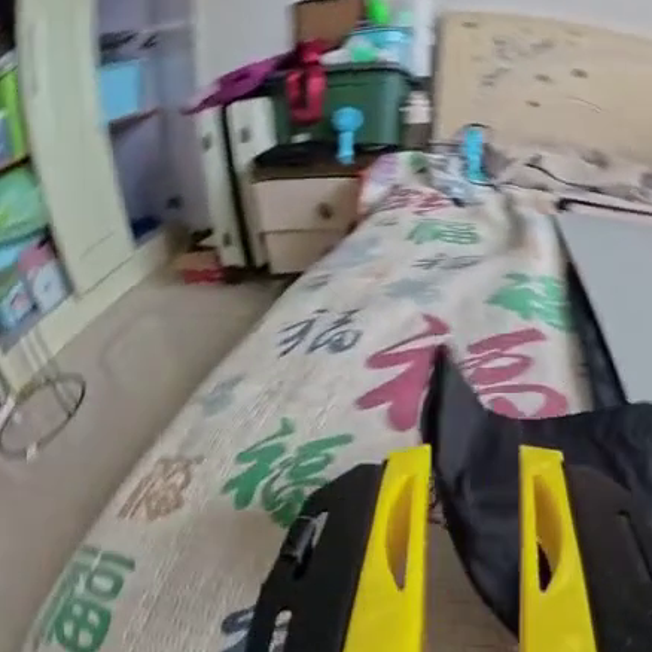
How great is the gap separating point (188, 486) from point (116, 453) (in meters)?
1.09

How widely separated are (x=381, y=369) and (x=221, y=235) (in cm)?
178.2

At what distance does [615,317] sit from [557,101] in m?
1.43

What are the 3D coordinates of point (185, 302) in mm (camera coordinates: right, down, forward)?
(-706, -136, 2144)

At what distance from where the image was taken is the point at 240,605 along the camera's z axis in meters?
0.28

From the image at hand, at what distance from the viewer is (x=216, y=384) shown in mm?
570

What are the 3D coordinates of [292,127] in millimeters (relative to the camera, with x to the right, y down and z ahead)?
(-184, -836, 1761)

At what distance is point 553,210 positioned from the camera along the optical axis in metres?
1.06

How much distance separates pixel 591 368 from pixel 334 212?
1326 mm

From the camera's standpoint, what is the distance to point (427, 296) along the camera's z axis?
67.2cm

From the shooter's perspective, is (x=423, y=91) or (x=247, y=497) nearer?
(x=247, y=497)

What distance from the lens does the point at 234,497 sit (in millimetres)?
384

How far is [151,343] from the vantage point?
6.152 ft

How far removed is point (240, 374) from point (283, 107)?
1.53 metres

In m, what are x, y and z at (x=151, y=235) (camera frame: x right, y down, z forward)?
(-1.083, -0.577, 2.576)

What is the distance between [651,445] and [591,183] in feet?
4.33

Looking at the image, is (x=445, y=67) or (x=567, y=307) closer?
(x=567, y=307)

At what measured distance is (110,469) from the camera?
1.26 m

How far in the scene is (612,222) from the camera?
37.27 inches

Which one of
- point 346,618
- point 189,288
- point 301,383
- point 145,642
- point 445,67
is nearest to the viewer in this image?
point 346,618

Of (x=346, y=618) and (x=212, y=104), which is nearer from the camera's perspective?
(x=346, y=618)

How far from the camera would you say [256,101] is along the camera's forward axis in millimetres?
1714

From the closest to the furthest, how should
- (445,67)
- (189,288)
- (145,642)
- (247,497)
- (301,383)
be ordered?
(145,642)
(247,497)
(301,383)
(445,67)
(189,288)
